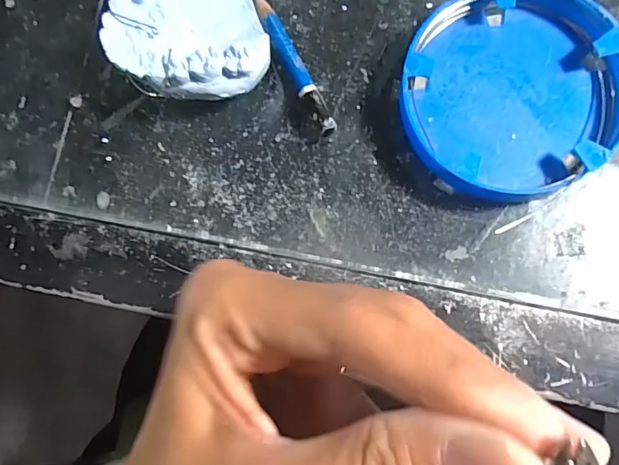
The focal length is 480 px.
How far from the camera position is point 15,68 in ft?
0.681

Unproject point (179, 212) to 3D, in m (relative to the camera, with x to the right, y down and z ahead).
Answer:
(-0.052, -0.008, 0.193)

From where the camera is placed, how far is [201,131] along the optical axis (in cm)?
19.9

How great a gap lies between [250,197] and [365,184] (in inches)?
1.81

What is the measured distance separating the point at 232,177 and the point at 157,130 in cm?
3.7

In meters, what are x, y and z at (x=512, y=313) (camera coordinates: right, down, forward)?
(0.075, 0.030, 0.177)

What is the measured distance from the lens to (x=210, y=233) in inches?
7.50

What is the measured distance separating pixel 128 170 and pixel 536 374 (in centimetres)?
17.5

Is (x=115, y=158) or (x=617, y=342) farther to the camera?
(x=115, y=158)

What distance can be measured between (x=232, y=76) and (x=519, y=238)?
12.1 centimetres

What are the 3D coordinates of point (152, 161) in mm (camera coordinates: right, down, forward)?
(-64, -29, 195)

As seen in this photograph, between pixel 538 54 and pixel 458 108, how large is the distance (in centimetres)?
3.7

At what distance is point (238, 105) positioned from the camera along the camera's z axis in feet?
0.658

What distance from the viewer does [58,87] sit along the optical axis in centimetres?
20.6

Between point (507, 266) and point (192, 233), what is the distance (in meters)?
0.122

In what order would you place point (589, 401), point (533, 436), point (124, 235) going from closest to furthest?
1. point (533, 436)
2. point (589, 401)
3. point (124, 235)

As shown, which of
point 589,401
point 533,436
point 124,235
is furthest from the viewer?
point 124,235

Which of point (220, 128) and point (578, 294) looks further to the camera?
point (220, 128)

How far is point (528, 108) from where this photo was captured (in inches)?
7.22

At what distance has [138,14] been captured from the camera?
0.605 ft

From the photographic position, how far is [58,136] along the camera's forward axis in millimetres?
204

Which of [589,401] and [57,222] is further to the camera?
[57,222]

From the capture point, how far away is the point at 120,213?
194 mm
